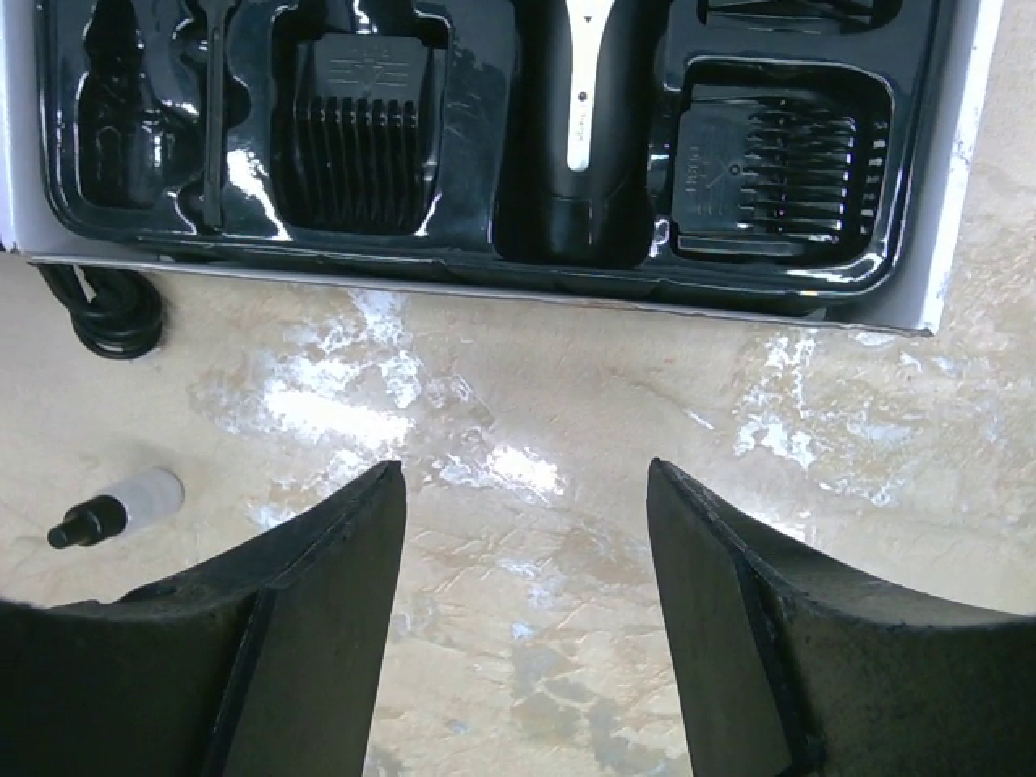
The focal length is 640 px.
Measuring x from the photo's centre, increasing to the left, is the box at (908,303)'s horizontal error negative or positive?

negative

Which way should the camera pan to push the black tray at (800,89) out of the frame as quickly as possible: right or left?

left

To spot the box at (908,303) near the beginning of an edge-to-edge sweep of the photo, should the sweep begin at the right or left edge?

right

